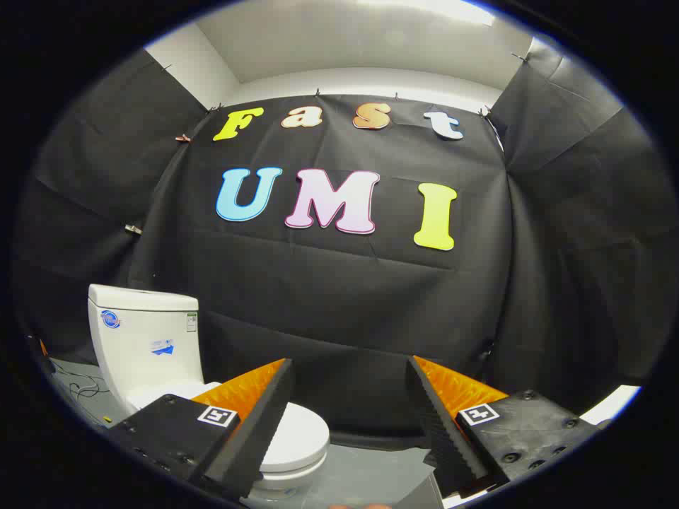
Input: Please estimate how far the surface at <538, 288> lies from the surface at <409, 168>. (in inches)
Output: 30.4 in
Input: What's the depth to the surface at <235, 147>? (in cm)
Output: 115.3 cm
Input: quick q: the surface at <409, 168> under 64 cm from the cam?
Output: No
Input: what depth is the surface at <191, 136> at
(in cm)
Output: 123.9 cm
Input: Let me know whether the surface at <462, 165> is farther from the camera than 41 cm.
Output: Yes
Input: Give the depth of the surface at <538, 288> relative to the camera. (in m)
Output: 0.579 m
